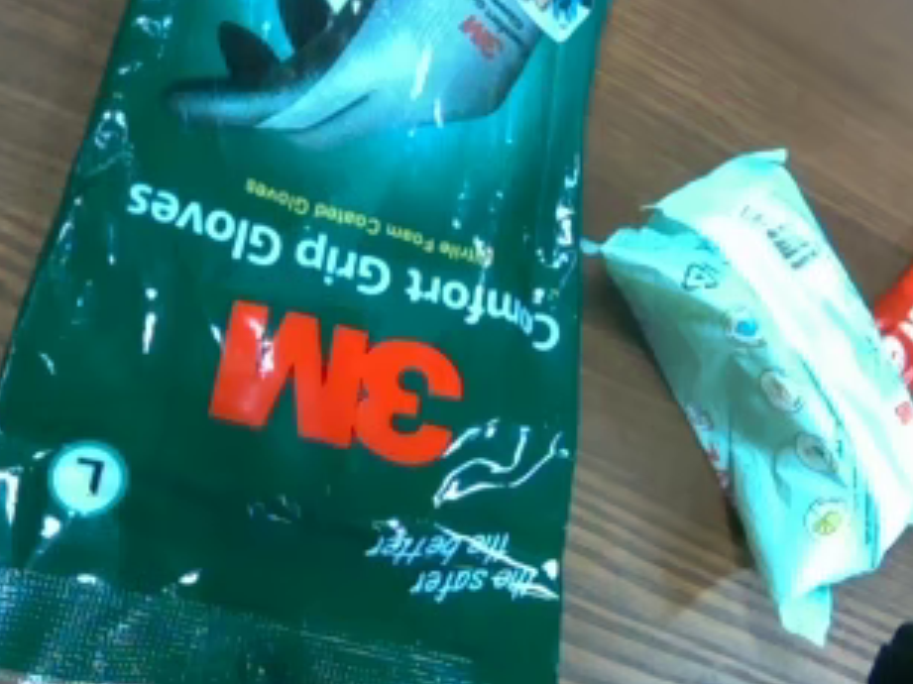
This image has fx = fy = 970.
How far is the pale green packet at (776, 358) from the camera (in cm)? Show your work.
Real span ≈ 11.1 cm
Endpoints: (687, 185), (881, 561)
Span in pixels = sqrt((881 - 687)^2 + (561 - 185)^2) = 423 px
Distance = focal length * real span / span in pixels = 970 * 11.1 / 423 = 25.5 cm
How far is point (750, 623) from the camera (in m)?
0.273
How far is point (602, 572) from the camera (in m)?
0.259
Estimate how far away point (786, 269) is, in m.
0.258
